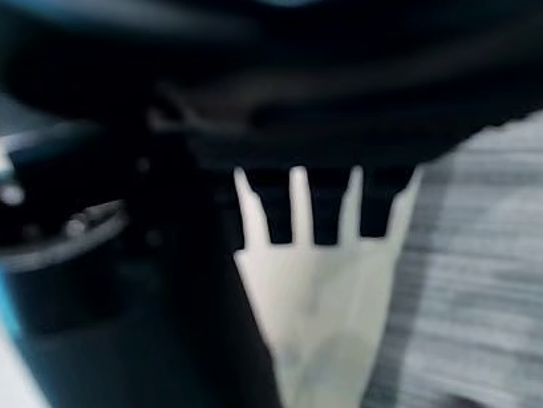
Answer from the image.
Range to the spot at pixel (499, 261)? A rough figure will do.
Somewhere near 0.57 meters.
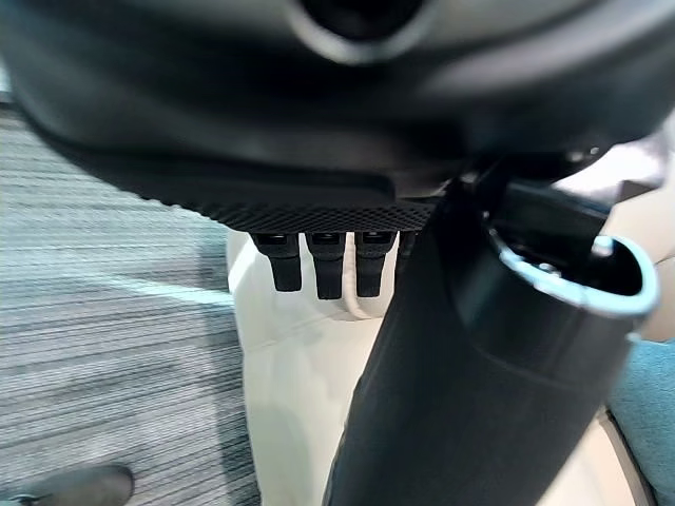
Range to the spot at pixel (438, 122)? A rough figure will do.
Somewhere near 0.05 meters.
